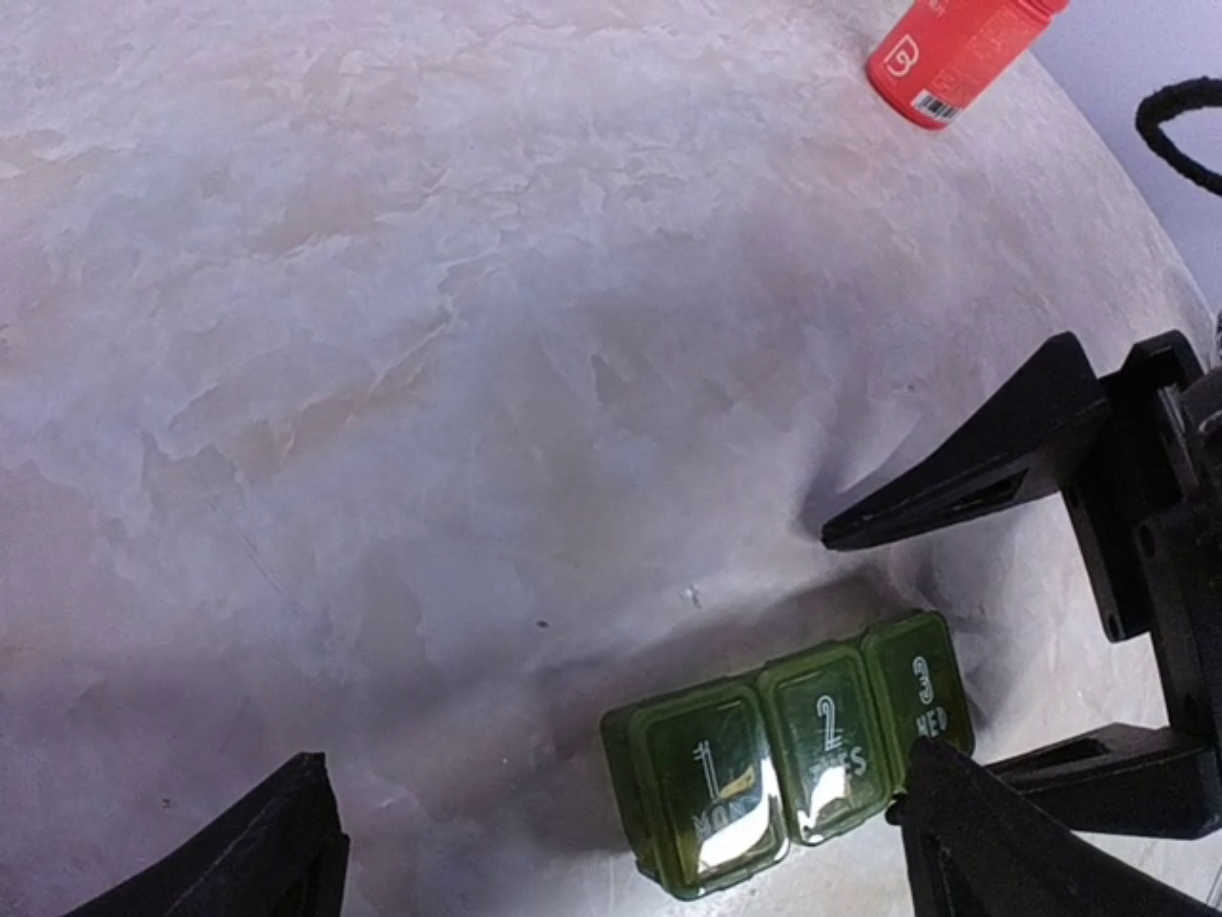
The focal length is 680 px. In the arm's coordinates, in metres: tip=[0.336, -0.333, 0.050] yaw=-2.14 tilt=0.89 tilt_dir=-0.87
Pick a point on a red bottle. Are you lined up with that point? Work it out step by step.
Red bottle: pixel (948, 48)
Going straight down, the gripper lands at: (552, 773)
Gap right in the picture ≈ 0.159 m
Gap up in the picture ≈ 0.267 m
Picture right, in the arm's axes = (cos(yaw), sin(yaw)) = (cos(-2.14), sin(-2.14)) = (-0.539, -0.842)
Picture up, in the arm's axes = (-sin(yaw), cos(yaw)) = (0.842, -0.539)
Move = gap right · picture right + gap up · picture up = 0.159 · (-0.539, -0.842) + 0.267 · (0.842, -0.539) = (0.139, -0.278) m
Goal = tip + move = (0.336, -0.333) + (0.139, -0.278) = (0.475, -0.611) m
Distance to move = √(0.139² + (-0.278)²) = 0.311 m
Lined up (within 0.02 m)? 0.311 ≥ 0.02, so no
